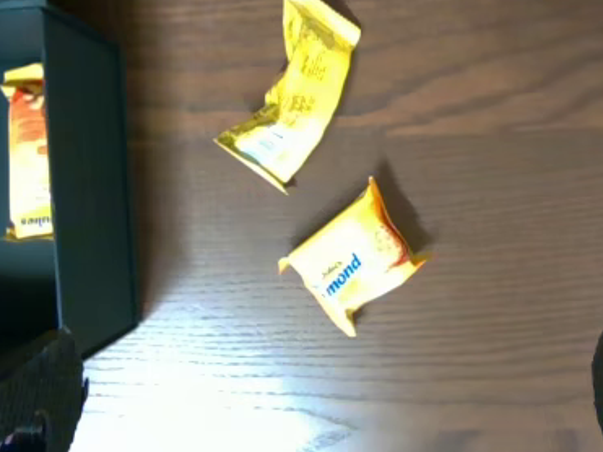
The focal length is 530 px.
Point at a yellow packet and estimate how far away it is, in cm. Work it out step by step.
Pixel: (272, 142)
Edge pixels: (254, 169), (329, 8)
Size in the image = sqrt((329 - 254)^2 + (169 - 8)^2) = 178 px
Actual size ≈ 10.4 cm
Depth = focal length * actual size / size in the image = 530 * 10.4 / 178 = 31.0 cm
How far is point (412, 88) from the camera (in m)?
0.32
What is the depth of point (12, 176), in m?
0.31
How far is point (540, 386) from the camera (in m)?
0.32
